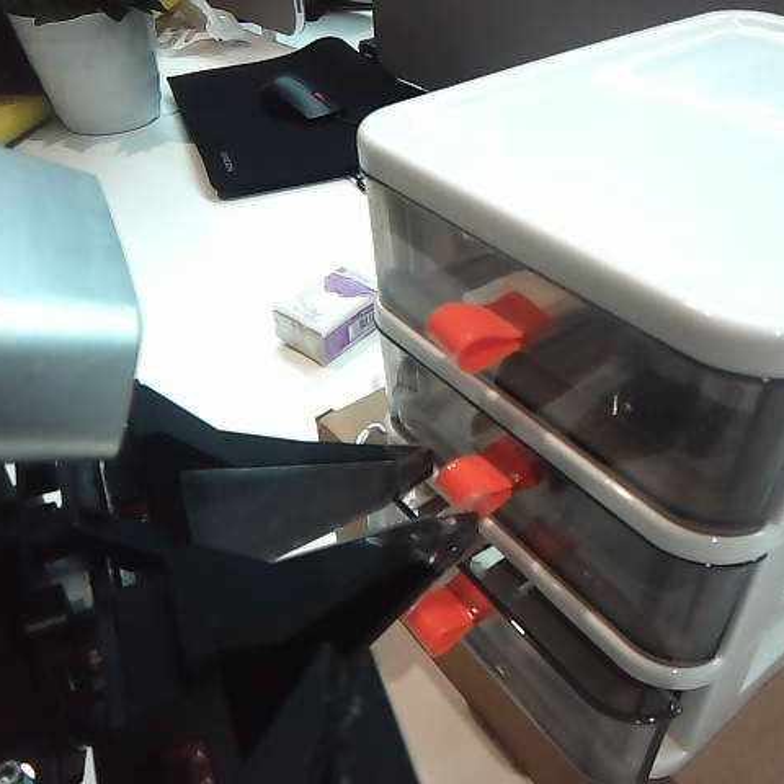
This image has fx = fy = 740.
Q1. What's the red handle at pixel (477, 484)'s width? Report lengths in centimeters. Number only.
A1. 1.8

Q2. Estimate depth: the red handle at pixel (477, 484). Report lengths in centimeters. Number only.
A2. 20.0

